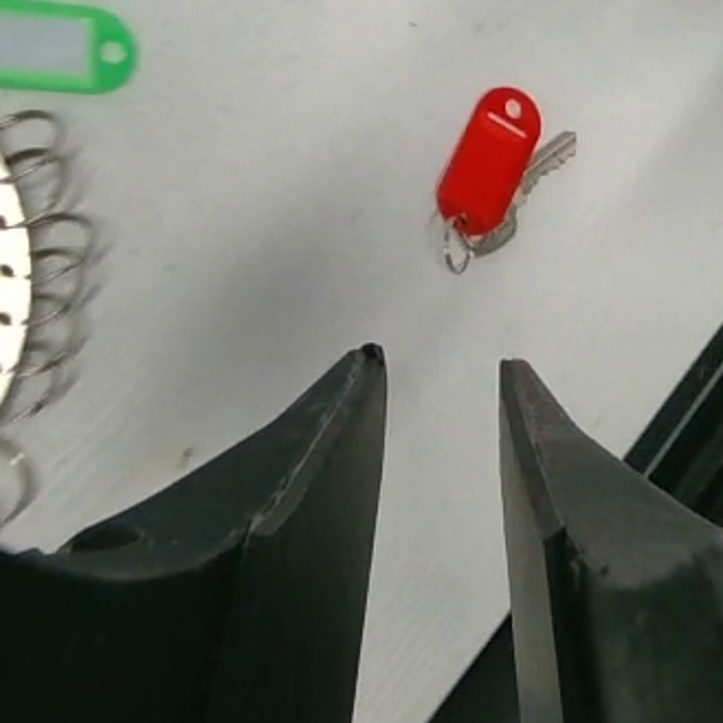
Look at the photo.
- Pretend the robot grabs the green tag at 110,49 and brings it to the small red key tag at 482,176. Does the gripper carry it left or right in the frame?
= right
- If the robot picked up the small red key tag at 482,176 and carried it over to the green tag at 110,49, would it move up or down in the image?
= up
